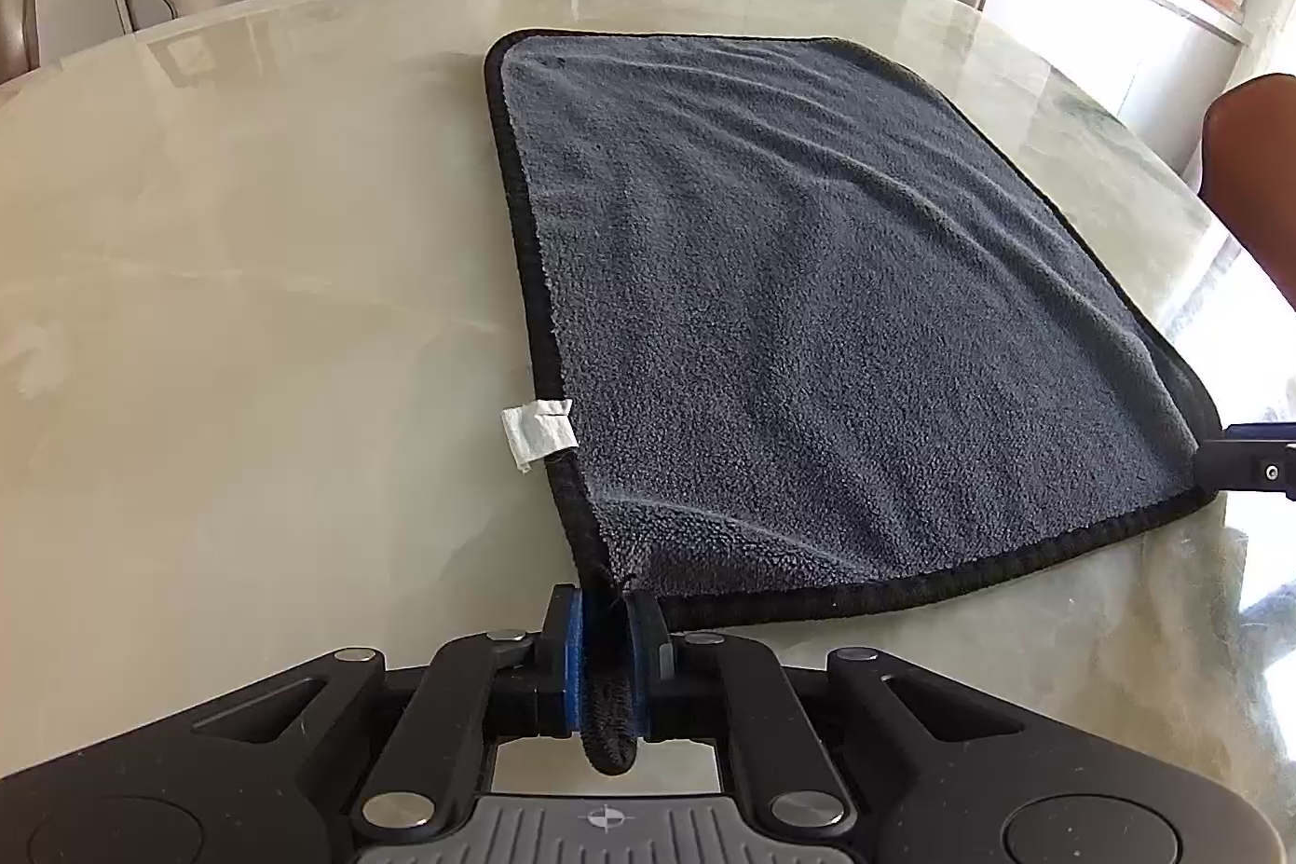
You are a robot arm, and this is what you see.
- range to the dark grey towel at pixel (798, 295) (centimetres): 23.8
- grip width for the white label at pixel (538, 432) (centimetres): 1.9
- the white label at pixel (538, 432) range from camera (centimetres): 19.8
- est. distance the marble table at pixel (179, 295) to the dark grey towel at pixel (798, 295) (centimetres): 23.8
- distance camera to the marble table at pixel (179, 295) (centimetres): 23.7
